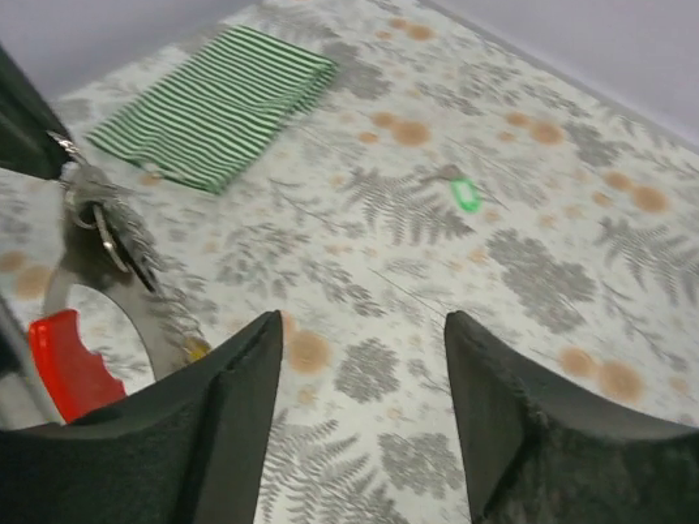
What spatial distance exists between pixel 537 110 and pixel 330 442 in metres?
0.50

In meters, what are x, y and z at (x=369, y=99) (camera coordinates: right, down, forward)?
(0.027, -0.216, 0.676)

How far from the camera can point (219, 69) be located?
69.4 centimetres

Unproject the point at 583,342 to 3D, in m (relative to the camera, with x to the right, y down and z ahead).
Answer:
(0.225, 0.077, 0.481)

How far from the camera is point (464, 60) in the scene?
2.371ft

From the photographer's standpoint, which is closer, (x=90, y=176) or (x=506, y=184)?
(x=90, y=176)

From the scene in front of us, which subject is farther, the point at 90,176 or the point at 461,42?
the point at 461,42

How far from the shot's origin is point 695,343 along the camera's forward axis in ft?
1.57

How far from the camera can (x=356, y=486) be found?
415mm

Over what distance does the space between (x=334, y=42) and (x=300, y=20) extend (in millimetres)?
78

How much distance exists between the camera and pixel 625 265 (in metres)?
0.53

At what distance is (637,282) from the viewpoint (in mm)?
517

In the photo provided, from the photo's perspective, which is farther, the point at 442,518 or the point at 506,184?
the point at 506,184

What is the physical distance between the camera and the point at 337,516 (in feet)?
1.32

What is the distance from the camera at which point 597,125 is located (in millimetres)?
647

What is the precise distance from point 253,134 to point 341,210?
0.504 feet

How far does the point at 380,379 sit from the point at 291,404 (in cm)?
8.2
